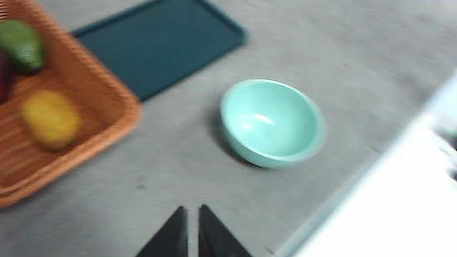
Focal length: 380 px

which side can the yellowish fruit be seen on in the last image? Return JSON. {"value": "left"}
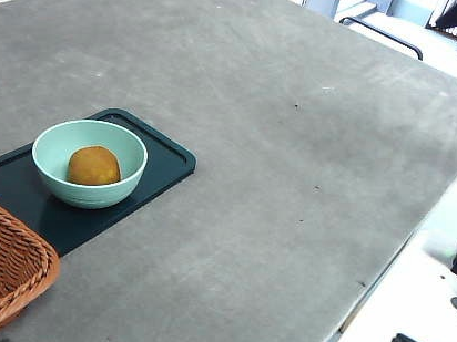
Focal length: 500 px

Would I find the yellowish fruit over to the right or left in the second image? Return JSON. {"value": "left"}
